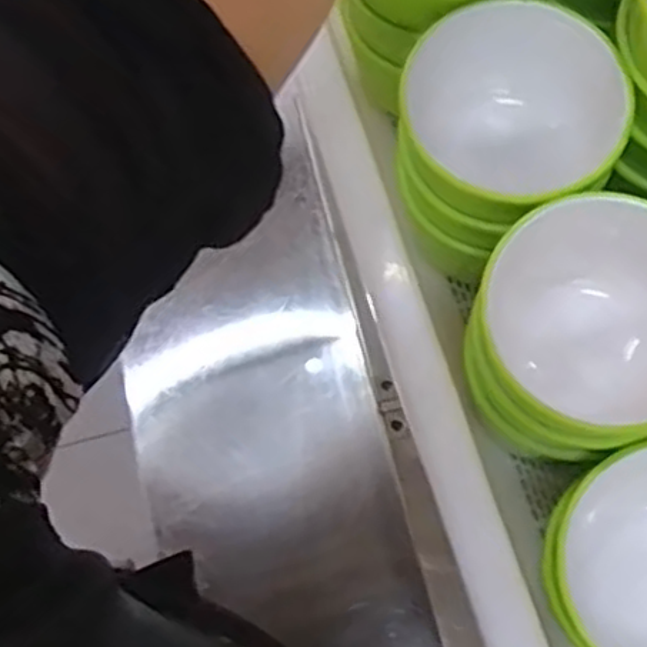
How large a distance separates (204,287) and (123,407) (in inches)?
4.05

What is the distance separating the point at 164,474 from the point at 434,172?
0.325 metres

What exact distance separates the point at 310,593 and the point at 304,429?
0.386 ft

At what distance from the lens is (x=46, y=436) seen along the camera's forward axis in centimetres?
21.9

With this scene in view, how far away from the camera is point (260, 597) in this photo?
1.894 ft

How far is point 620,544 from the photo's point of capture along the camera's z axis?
0.420 metres

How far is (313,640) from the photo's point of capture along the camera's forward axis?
55.6 centimetres

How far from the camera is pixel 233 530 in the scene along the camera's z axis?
0.611m

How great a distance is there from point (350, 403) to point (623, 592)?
0.253 meters

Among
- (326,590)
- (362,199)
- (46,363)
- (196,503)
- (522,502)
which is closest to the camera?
(46,363)

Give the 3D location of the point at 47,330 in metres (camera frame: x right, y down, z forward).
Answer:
(-0.062, 0.002, 0.202)

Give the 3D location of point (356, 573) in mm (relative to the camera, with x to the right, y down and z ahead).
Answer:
(22, 165, 568)

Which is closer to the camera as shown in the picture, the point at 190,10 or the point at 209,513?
the point at 190,10

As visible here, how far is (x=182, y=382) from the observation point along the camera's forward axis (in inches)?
24.98

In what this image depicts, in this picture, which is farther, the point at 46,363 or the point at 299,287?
the point at 299,287

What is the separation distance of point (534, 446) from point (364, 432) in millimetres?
219

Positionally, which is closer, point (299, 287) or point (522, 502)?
point (522, 502)

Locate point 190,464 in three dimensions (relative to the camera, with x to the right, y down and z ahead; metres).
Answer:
(-0.095, 0.102, 0.627)

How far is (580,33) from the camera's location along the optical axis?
422 mm

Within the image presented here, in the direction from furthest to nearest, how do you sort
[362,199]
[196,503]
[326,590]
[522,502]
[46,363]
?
[196,503]
[326,590]
[522,502]
[362,199]
[46,363]

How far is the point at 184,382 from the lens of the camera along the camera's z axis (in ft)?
2.081

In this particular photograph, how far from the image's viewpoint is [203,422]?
63.2 cm

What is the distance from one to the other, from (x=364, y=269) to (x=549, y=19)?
156mm
